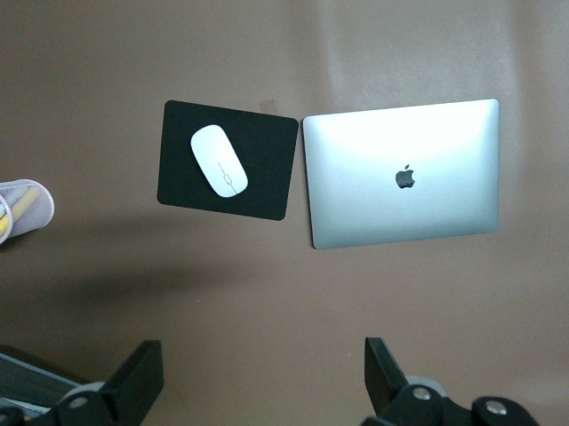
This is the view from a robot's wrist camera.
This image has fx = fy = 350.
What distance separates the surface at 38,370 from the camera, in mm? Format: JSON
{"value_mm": 565}
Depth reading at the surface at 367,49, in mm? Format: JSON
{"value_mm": 509}
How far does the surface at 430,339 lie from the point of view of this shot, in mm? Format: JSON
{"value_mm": 598}
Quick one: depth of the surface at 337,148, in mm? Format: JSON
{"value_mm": 531}
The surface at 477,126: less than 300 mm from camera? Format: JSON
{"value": false}
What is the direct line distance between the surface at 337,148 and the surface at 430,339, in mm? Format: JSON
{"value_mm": 370}
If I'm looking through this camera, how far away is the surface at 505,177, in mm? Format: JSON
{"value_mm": 547}
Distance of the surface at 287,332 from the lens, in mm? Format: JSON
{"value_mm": 592}
